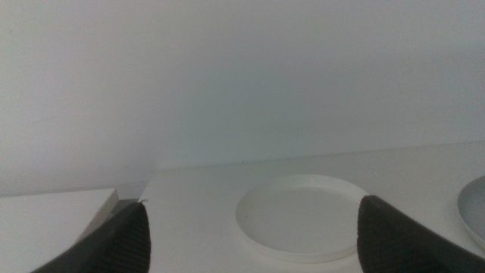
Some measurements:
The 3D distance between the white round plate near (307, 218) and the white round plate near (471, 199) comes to 22.3 centimeters.
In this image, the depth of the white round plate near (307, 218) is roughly 47.1 centimeters.
